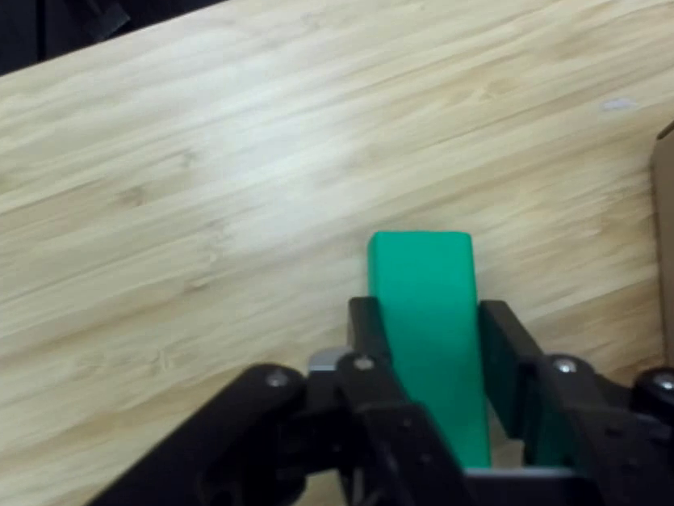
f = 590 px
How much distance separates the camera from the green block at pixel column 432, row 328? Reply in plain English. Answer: Depth: 0.163 m.
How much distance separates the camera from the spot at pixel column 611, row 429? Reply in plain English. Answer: Depth: 0.099 m.
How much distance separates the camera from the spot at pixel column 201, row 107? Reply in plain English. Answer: Depth: 0.194 m.
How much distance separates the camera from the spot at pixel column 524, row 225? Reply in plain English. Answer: Depth: 0.184 m.
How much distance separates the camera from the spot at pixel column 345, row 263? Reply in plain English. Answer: Depth: 0.182 m.
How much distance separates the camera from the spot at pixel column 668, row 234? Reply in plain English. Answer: Depth: 0.175 m.
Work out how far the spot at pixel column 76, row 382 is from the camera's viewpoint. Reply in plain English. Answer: Looks like 0.173 m.
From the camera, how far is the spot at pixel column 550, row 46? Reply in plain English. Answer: Maybe 0.200 m.
